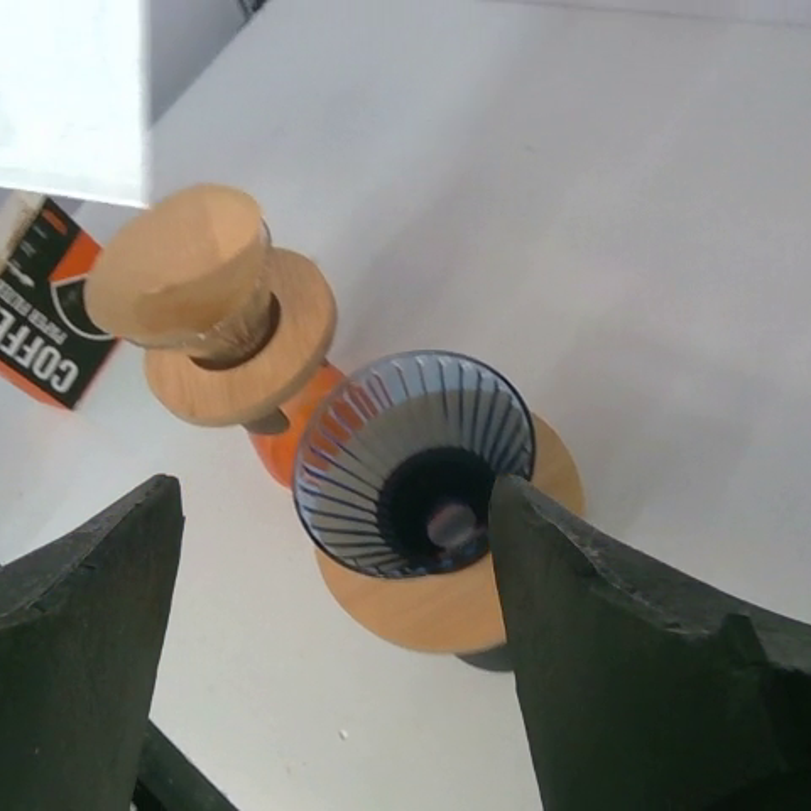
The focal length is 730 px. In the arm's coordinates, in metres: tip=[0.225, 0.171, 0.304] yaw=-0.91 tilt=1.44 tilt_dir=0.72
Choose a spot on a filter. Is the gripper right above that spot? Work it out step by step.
Filter: pixel (419, 429)
Where the gripper would land: (544, 703)
Error right in the picture ≈ -0.021 m
Error up in the picture ≈ 0.094 m
Picture right, in the arm's axes = (cos(yaw), sin(yaw)) = (cos(-0.91), sin(-0.91)) = (0.614, -0.790)
Picture up, in the arm's axes = (-sin(yaw), cos(yaw)) = (0.790, 0.614)
Move = error right × picture right + error up × picture up = -0.021 × (0.614, -0.790) + 0.094 × (0.790, 0.614) = (0.061, 0.074) m
Target = tip + move = (0.225, 0.171) + (0.061, 0.074) = (0.286, 0.245) m
Length of the move = √(0.061² + 0.074²) = 0.096 m
Lined up (within 0.02 m)? 0.096 ≥ 0.02, so no
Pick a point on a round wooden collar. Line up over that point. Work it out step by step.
Round wooden collar: pixel (435, 615)
Where the gripper would land: (544, 703)
Error right in the picture ≈ -0.023 m
Error up in the picture ≈ 0.015 m
Picture right, in the arm's axes = (cos(yaw), sin(yaw)) = (cos(-0.91), sin(-0.91)) = (0.614, -0.790)
Picture up, in the arm's axes = (-sin(yaw), cos(yaw)) = (0.790, 0.614)
Move = error right × picture right + error up × picture up = -0.023 × (0.614, -0.790) + 0.015 × (0.790, 0.614) = (-0.002, 0.027) m
Target = tip + move = (0.225, 0.171) + (-0.002, 0.027) = (0.223, 0.198) m
Length of the move = √((-0.002)² + 0.027²) = 0.027 m
Lined up to begin with (within 0.02 m)? 0.027 ≥ 0.02, so no
